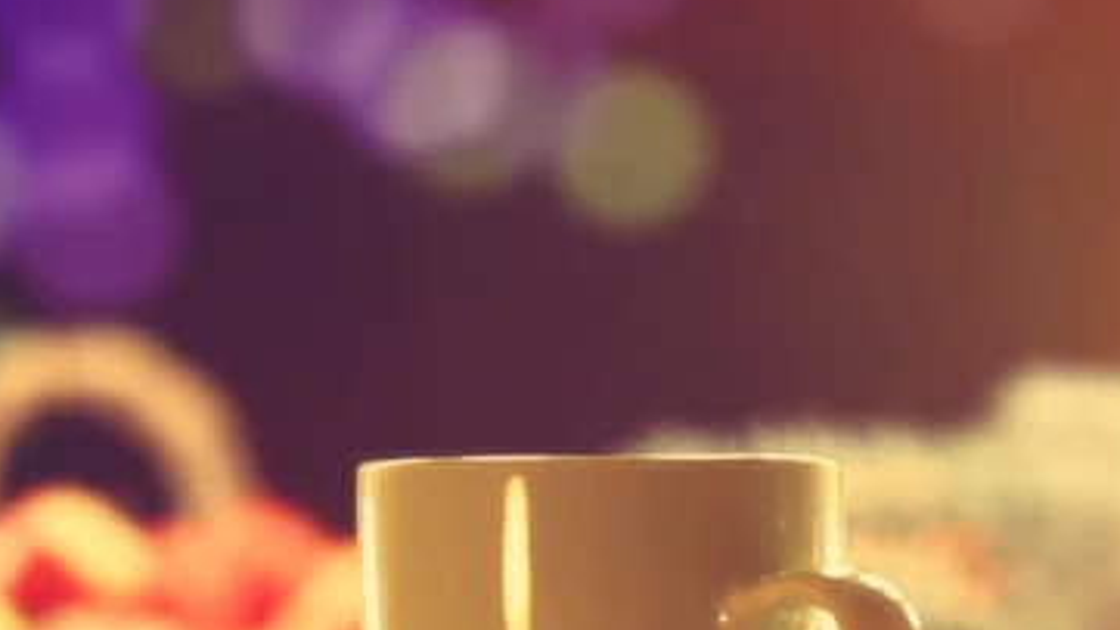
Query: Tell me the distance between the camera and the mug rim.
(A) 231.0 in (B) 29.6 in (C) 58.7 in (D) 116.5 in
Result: B
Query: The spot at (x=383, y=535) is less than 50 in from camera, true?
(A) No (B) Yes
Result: B
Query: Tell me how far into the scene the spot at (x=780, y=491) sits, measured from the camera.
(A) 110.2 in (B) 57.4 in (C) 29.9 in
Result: C
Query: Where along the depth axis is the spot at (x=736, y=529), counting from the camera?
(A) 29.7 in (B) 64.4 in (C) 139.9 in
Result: A
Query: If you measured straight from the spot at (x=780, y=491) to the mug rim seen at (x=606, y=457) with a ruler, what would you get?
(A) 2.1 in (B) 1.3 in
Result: B
